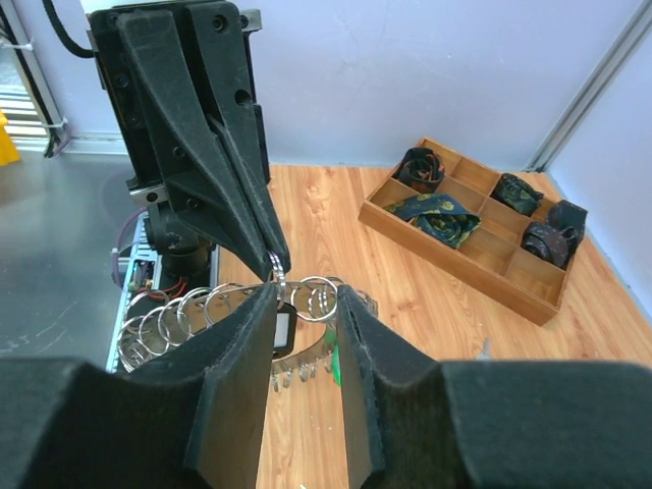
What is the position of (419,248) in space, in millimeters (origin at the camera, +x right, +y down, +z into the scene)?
(163, 11, 670)

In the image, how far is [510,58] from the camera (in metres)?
0.733

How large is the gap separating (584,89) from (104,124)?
0.945m

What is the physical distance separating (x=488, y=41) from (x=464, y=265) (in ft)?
1.336

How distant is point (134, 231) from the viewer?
62.5 centimetres

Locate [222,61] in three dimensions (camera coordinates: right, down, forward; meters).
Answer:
(-0.044, -0.080, 0.175)

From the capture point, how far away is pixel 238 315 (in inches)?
4.30

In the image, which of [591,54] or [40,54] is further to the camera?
[591,54]

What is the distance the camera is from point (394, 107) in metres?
0.784

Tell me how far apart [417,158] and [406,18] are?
233 mm

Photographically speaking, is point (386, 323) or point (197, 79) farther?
point (386, 323)

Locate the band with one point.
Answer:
(193, 311)

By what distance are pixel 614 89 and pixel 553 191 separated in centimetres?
22.1

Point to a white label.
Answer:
(282, 331)

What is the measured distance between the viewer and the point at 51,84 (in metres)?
0.663

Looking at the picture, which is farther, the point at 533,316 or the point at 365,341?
the point at 533,316

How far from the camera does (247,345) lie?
0.289 feet

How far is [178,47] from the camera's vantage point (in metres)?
0.166

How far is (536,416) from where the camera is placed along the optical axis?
1.21 inches

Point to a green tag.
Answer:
(334, 369)
